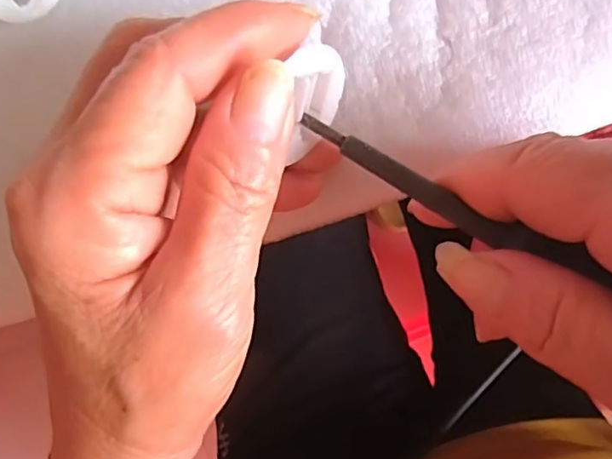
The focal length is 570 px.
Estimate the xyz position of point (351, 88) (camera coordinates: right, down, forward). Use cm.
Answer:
(1.3, -4.2, 18.6)

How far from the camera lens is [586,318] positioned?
5.06 inches

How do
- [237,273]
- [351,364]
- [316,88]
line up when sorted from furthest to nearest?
[351,364], [316,88], [237,273]

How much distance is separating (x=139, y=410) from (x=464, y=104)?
130mm

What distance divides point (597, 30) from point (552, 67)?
0.015 metres

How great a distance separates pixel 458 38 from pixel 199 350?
0.122 meters

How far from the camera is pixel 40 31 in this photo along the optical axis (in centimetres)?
19.1

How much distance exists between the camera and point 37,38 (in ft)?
0.631

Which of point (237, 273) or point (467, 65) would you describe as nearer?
point (237, 273)

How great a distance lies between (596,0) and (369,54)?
6.5 cm

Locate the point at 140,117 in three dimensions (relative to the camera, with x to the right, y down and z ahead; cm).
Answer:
(-3.7, -2.3, 12.6)

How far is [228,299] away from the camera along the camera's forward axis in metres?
0.130

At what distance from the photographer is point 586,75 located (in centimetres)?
17.8

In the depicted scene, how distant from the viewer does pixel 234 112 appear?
0.446 feet

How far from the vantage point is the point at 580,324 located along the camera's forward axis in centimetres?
12.9

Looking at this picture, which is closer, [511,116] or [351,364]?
[511,116]

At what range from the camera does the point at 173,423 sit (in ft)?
0.450

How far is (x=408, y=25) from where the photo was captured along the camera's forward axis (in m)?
0.186

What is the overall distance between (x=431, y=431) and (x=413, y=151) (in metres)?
0.197

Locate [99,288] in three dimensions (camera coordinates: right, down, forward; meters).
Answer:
(-0.048, 0.014, 0.127)

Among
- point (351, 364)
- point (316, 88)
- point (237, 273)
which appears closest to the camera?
point (237, 273)

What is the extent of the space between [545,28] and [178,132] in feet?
0.373

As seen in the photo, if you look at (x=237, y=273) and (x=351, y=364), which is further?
(x=351, y=364)
